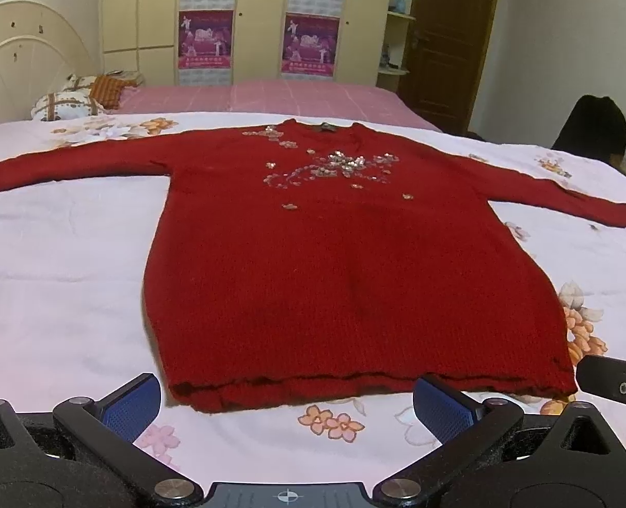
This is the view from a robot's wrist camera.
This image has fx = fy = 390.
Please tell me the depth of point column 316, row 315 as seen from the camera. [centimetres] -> roughly 31.4 cm
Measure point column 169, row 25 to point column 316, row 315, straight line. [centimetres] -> roughly 278.4 cm
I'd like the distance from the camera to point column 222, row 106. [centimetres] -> roughly 179.4 cm
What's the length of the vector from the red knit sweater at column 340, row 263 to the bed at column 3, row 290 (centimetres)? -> roughly 33.6 cm
